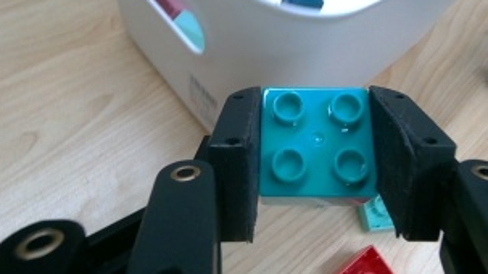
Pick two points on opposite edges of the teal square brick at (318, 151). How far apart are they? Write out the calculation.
Physical span ≈ 3.4 cm
Edges: (318, 89), (318, 202)
Span in pixels = 202 − 89 = 113 px
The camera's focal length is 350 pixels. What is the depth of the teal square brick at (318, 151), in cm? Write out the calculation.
Distance from the camera = focal length × physical span ÷ span in pixels = 350 × 3.4 ÷ 113 = 10.5 cm
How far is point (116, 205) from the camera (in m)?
0.211
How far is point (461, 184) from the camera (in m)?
0.067
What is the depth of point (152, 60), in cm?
24.9
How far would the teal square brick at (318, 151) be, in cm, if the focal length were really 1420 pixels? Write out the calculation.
Distance from the camera = focal length × physical span ÷ span in pixels = 1420 × 3.4 ÷ 113 = 42.7 cm
